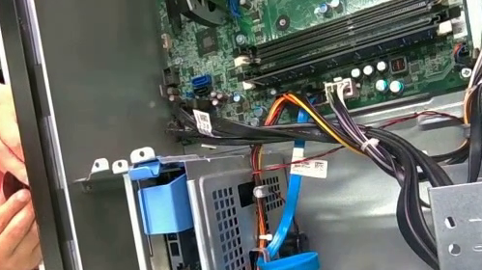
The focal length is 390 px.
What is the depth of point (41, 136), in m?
0.229
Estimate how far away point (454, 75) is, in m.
0.256
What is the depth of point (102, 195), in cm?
27.0
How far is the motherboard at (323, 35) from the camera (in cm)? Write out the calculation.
Physical size ≈ 25.2 cm
Edge pixels: (161, 35), (468, 35)
Apparent size = 468 - 161 = 307 px
Distance from the camera = focal length * physical size / apparent size = 390 * 25.2 / 307 = 32.0 cm
